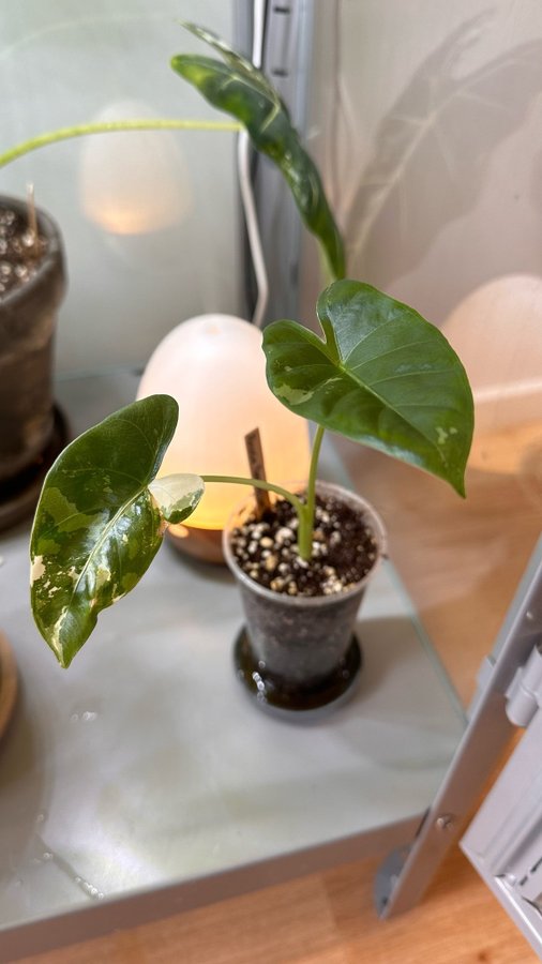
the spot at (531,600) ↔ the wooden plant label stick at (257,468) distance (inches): 6.5
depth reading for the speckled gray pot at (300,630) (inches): 19.6
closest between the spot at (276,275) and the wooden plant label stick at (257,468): wooden plant label stick at (257,468)
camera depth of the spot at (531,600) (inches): 15.7
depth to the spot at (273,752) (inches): 21.0
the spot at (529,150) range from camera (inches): 16.4
